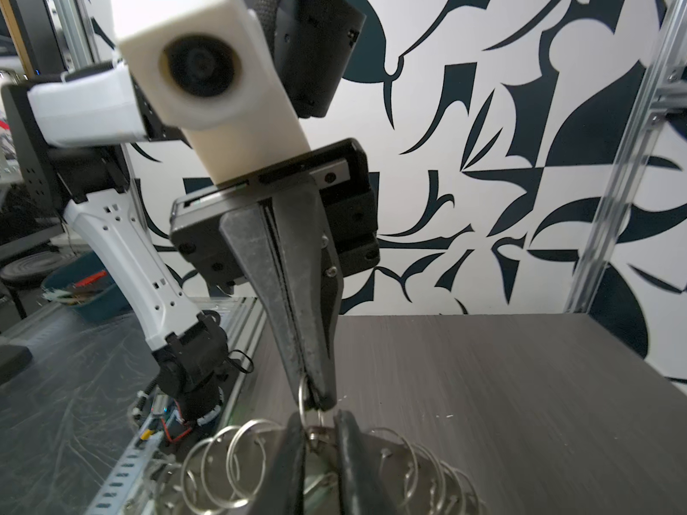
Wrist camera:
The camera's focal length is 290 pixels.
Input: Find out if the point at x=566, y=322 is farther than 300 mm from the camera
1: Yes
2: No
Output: 1
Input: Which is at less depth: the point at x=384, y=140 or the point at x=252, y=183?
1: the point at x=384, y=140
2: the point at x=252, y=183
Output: 2
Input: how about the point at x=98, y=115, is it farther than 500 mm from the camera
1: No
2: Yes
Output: 1
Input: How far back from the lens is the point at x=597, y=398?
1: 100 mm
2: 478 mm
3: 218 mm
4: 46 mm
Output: 2
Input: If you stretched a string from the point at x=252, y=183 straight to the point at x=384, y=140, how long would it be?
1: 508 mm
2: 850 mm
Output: 1
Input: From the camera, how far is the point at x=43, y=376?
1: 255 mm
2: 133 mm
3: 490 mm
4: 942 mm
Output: 3
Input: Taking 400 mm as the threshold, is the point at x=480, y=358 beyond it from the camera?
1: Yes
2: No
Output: 1
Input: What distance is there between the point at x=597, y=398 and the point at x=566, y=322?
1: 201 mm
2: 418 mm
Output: 1
